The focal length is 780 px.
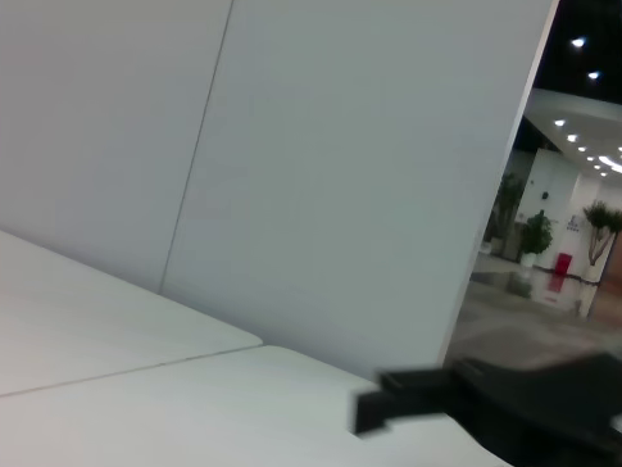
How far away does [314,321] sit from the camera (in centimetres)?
93.8

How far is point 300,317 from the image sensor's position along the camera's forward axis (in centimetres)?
94.5

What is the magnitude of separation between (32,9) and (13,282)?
451 mm

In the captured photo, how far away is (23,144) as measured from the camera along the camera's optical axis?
1130 millimetres

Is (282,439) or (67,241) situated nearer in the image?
(282,439)

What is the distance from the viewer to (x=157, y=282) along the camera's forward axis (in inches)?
40.73

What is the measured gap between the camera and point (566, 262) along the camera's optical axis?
551.5 centimetres

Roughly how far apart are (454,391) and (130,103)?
2.448 feet

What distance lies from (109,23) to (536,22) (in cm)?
56.1

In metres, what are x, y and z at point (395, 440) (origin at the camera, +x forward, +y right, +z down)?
(0.704, 0.076, 0.187)

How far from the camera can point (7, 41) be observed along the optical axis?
1.138 m

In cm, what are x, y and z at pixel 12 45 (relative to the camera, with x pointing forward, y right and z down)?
(113.5, -43.2, -27.2)

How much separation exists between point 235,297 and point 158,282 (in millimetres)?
119

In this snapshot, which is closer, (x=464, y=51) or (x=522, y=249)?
(x=464, y=51)

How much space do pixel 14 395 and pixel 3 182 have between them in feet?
2.143

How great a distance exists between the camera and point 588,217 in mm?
5672

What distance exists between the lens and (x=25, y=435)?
50.9 centimetres

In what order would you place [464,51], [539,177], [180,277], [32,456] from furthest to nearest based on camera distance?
[539,177], [180,277], [464,51], [32,456]

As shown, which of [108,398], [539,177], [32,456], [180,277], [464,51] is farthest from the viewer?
[539,177]

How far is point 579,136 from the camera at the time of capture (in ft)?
19.055

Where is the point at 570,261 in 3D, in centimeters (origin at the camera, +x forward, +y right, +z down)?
(552.4, 179.2, 19.5)

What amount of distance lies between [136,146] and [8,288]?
0.283 m
